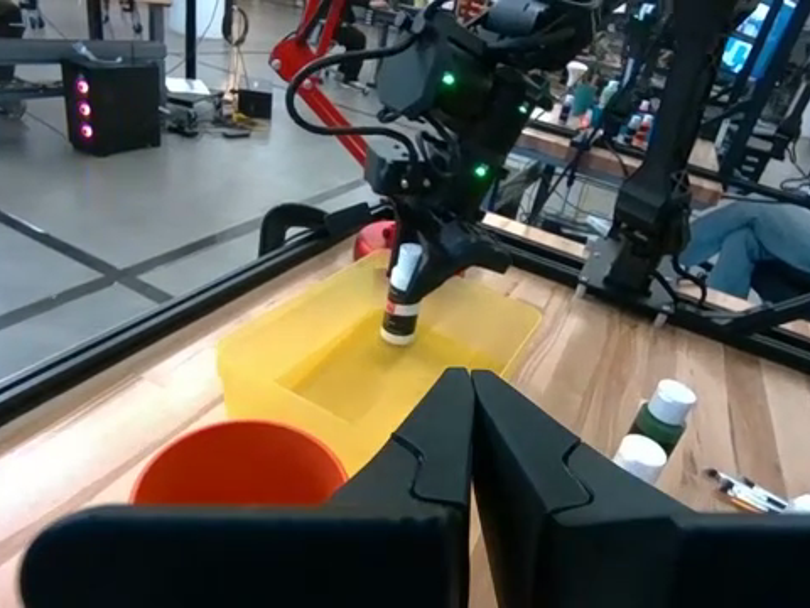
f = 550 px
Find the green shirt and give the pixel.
The camera can't see the green shirt from here.
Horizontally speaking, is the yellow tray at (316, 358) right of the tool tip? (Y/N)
N
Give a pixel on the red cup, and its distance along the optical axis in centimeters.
(237, 482), 26.5 cm
